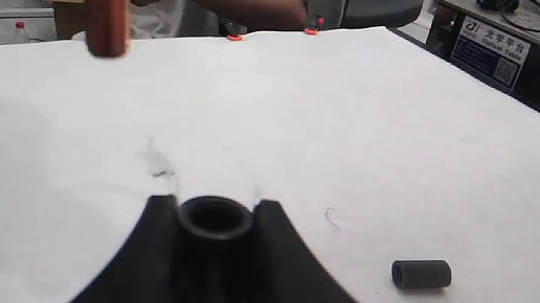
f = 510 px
(1) To grasp the sleeve, what opening width is needed? Roughly is fine. Answer in a sentence.
Solution: The breadth of the sleeve is about 2cm.
(2) What is the longest measurement of the sleeve? Roughly is fine. Answer in a sentence.
Solution: The physical length of the sleeve comes to roughly 4cm.
(3) Say the depth of the sleeve. Roughly is fine. Answer in a sentence.
Solution: The distance from the camera to the sleeve is 33cm.
